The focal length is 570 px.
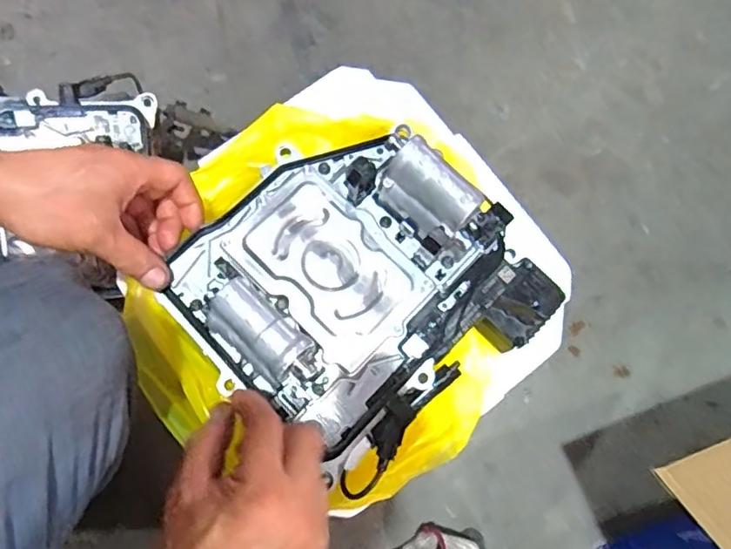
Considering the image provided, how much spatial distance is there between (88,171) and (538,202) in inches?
19.96

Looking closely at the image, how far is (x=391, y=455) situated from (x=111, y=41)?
2.058ft

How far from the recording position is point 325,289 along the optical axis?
1.318ft

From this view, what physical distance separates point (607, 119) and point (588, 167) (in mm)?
87

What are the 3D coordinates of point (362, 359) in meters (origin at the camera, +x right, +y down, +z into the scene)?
(-0.002, 0.059, 0.398)

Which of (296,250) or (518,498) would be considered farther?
(518,498)

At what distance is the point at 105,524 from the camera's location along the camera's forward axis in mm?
661

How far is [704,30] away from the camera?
0.74 m

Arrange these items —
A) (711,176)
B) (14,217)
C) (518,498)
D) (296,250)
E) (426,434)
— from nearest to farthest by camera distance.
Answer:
(14,217)
(296,250)
(426,434)
(518,498)
(711,176)

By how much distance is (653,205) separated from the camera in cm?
70.0

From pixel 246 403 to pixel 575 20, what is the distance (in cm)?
66.7

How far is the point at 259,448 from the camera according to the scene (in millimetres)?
309

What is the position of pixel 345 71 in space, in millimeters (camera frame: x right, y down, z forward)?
(-20, -194, 549)

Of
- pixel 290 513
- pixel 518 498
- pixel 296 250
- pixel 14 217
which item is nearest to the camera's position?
pixel 290 513

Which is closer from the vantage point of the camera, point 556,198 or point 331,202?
point 331,202

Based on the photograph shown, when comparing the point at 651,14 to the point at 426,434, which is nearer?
the point at 426,434

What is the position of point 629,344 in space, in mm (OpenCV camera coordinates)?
(309, 82, 671)

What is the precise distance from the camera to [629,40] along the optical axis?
0.74m

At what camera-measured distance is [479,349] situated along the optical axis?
48.9 cm

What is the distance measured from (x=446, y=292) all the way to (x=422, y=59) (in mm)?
434

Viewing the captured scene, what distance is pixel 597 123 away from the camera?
0.73 meters

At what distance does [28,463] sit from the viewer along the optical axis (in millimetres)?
290

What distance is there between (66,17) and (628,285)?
0.79 metres
